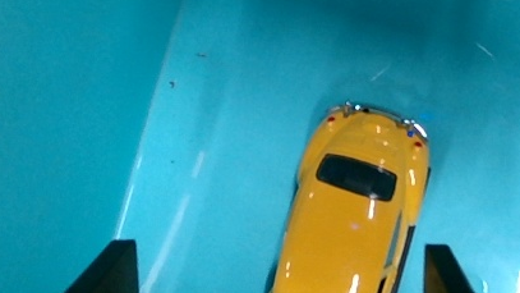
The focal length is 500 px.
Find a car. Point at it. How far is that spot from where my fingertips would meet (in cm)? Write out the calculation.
Where the fingertips would meet: at (284, 255), depth ≈ 16.4 cm
Car: at (346, 265), depth ≈ 16.5 cm
Ahead = object depth − fingertip depth = 16.5 − 16.4 = 0.1 cm
Right of the fingertips ≈ 2.1 cm
Down from the fingertips ≈ 0.4 cm
Straight-line distance = √(ahead² + right² + down²) = √(0.1² + 2.1² + 0.4²) = 2.1 cm
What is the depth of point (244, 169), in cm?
20.6
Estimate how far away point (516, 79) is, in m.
0.183
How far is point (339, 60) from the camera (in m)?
0.199
